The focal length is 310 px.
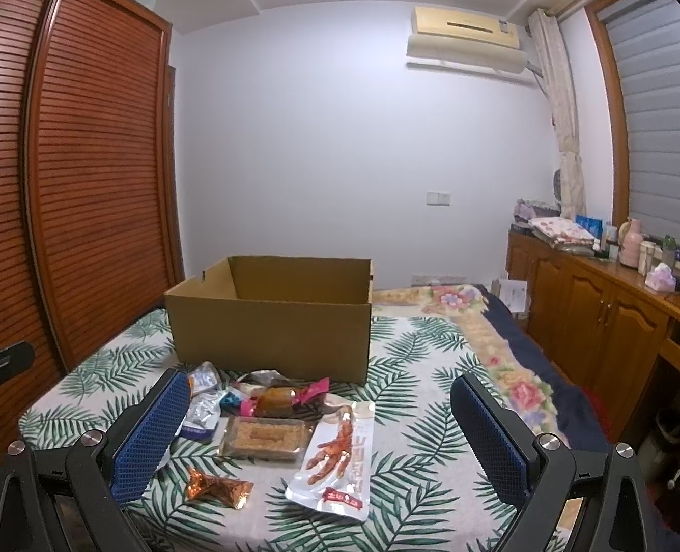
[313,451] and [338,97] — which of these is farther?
[338,97]

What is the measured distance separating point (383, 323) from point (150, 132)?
4.026 ft

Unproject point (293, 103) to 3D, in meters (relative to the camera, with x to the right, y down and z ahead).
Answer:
(-0.313, -1.227, 1.967)

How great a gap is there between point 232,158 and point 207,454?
2.209 meters

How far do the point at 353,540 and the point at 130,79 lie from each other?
146.0cm

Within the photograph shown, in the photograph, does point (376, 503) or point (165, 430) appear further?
point (376, 503)

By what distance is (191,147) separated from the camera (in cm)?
208.7

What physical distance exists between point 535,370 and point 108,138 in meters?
1.647

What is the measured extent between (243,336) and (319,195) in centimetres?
185.4

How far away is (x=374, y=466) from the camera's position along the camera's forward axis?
0.920ft

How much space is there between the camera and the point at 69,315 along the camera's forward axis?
2.250 ft

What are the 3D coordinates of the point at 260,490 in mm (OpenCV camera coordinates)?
(-73, 207, 244)

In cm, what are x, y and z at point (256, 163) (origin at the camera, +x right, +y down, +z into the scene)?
(-59.2, -82.1, 210.8)

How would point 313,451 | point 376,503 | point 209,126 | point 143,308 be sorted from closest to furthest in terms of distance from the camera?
point 376,503
point 313,451
point 143,308
point 209,126

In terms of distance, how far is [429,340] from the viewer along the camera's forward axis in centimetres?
54.7

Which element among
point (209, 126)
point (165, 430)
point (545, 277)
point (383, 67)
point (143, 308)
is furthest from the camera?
point (209, 126)

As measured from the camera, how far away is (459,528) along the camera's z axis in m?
0.194

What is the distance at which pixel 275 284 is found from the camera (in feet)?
2.106

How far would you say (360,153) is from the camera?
6.732 feet

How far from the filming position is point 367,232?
221.6cm

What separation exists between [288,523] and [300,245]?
2122 mm

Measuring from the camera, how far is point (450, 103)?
189.7cm
